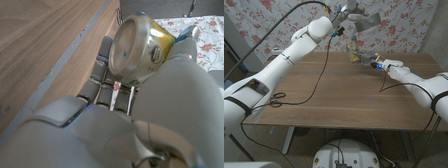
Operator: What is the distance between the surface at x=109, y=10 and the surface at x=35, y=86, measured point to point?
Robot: 50.4 cm
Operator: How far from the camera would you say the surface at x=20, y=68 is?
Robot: 16.4 cm
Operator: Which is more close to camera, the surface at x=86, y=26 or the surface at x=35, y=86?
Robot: The surface at x=35, y=86
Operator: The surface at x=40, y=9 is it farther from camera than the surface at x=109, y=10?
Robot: No
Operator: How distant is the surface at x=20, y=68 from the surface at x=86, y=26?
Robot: 21.9 cm
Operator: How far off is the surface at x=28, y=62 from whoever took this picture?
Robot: 17.4 cm
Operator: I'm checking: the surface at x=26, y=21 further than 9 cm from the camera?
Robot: Yes
